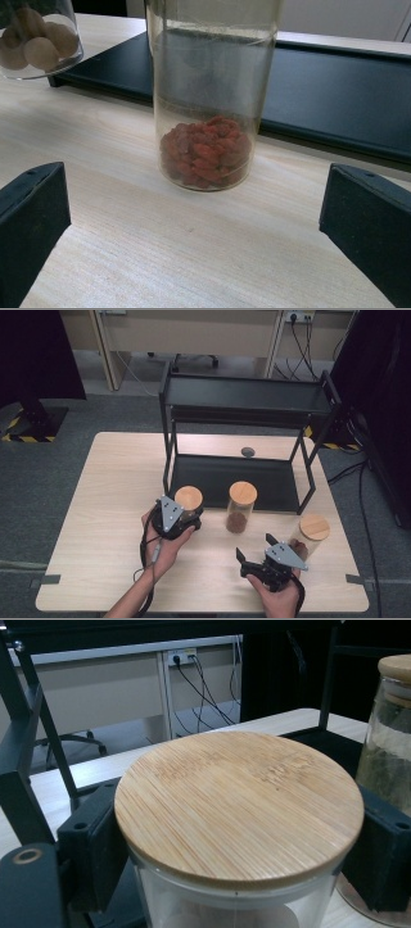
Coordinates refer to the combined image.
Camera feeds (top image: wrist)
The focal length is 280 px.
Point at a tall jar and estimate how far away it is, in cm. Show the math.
Location: (210, 96)
Endpoints: (154, 95), (265, 95)
Size in the image = 265 − 154 = 111 px
True size ≈ 6.1 cm
Depth = focal length × true size ÷ size in the image = 280 × 6.1 ÷ 111 = 15.4 cm
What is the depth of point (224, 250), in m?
0.143
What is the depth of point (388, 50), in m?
0.367
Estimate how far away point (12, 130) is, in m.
0.240
